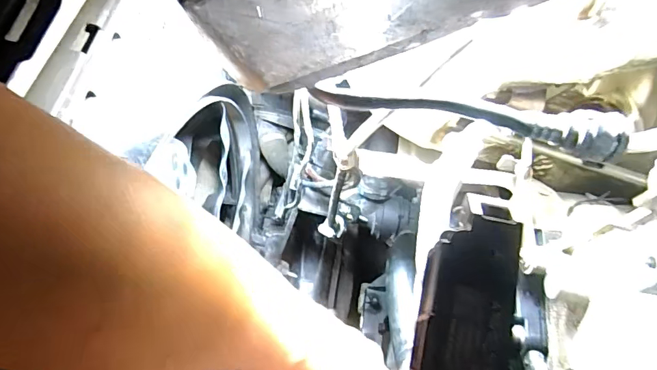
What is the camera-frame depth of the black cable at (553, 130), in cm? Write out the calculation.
Edges: (311, 96), (630, 140)
True size across the line of sight ≈ 13.7 cm
Apparent size = √((630 - 311)² + (140 - 96)²) = 322 px
Focal length ≈ 460 px
Depth = focal length × true size / apparent size = 460 × 13.7 / 322 = 19.6 cm
